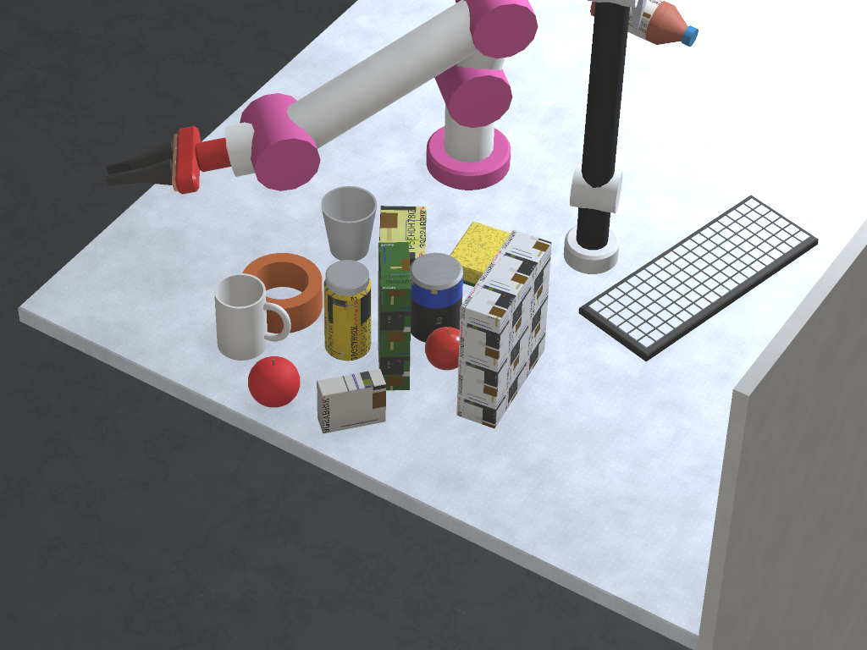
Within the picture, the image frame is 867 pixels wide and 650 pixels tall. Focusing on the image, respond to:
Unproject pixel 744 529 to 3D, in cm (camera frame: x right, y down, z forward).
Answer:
(37.1, 24.4, 310.2)

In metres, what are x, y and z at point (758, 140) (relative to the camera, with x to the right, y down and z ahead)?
(0.488, -0.277, 3.904)

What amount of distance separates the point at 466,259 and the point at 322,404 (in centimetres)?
36.7

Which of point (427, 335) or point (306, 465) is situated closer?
point (427, 335)

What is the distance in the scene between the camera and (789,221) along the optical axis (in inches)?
147.74

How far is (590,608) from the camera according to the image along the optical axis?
4.227 metres

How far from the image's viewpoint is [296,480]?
441.9 cm

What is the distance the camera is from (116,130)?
5076mm

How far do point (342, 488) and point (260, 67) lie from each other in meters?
1.160

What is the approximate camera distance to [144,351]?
11.667ft

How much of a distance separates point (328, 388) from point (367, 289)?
6.17 inches

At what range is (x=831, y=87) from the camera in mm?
3999

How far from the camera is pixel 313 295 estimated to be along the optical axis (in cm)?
357.2

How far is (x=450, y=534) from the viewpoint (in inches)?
170.75

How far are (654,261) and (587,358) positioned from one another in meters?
0.209

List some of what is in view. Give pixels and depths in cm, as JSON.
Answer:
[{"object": "cup", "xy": [349, 221], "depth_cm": 371.5}, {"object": "jar", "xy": [347, 310], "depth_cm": 347.6}]

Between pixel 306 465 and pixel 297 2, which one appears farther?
pixel 297 2

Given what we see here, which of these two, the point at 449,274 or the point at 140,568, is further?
the point at 140,568
